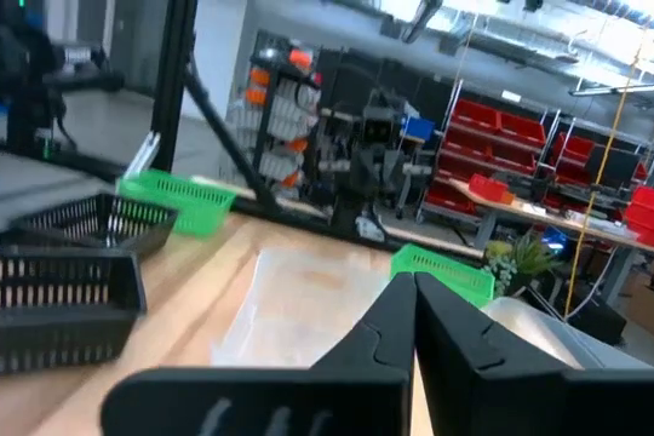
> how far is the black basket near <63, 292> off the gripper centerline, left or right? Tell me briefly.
Around 11.4 inches to the left.
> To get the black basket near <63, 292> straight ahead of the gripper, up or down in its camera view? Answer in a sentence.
It's down.
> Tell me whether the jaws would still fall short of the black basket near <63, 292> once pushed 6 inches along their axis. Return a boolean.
True
